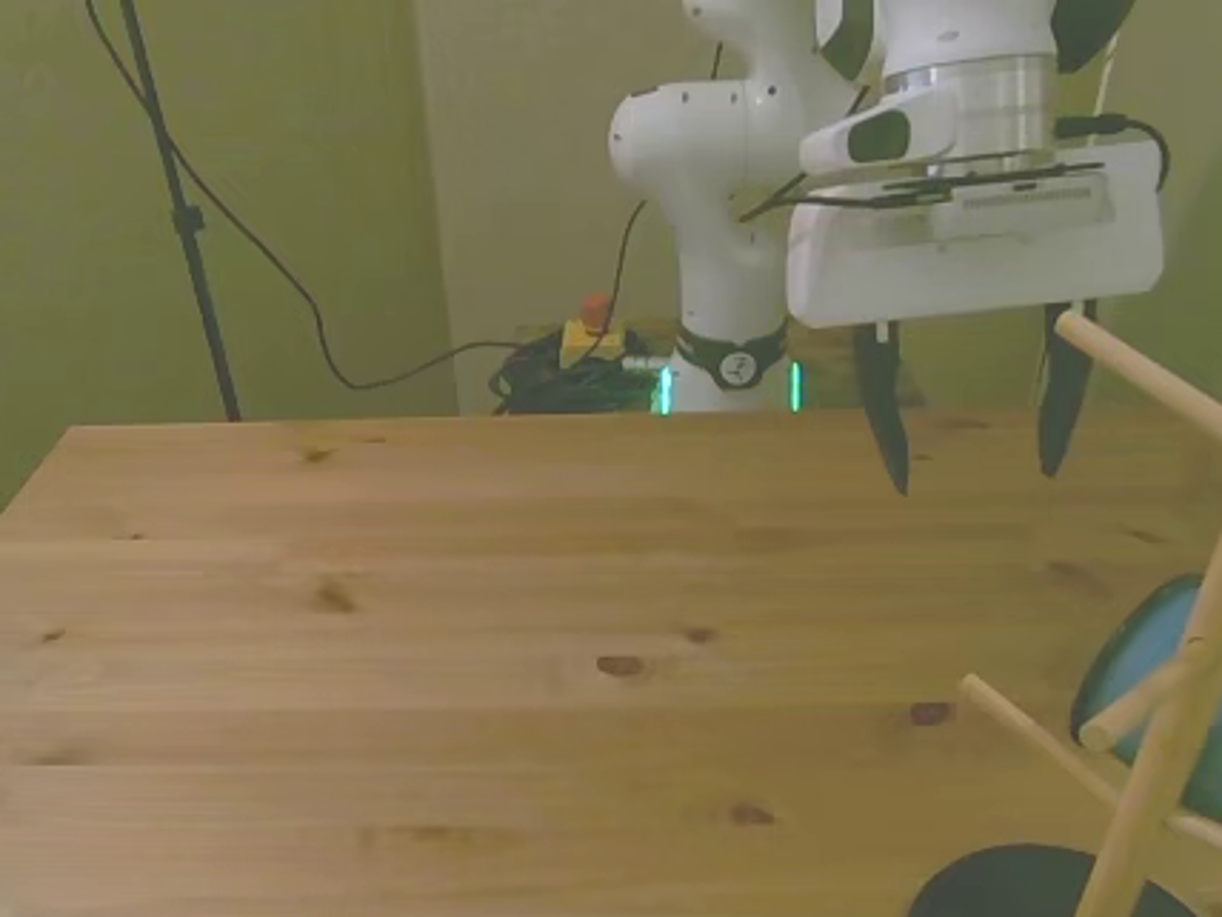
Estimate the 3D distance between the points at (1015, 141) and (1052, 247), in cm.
6.8
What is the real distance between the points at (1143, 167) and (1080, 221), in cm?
4.0
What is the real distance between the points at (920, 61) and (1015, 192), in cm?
8.3
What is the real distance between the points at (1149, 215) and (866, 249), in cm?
15.0
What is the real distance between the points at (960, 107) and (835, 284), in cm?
10.4
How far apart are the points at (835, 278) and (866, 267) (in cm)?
1.8
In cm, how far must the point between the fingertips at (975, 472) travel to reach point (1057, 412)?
5.4
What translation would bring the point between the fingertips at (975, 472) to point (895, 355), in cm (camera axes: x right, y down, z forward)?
-5.4, -6.3, -2.9
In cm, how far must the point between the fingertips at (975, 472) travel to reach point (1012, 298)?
10.1
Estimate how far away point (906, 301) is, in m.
0.599
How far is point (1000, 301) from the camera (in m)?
0.601
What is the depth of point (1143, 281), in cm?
60.1
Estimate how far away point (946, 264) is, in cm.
59.5
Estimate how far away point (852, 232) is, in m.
0.592
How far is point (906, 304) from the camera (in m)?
0.599
